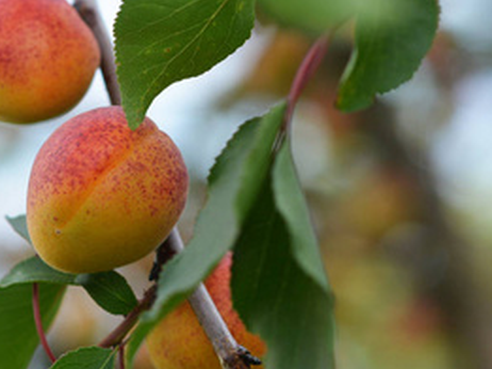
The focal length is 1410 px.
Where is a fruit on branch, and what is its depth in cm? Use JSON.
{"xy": [104, 192], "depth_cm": 41.0}
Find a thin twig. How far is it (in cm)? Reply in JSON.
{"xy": [306, 74], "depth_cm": 36.0}
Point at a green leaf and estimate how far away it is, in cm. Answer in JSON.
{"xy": [285, 300], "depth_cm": 36.0}
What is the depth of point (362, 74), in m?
0.358
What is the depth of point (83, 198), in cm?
41.0
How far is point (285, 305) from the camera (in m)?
0.360
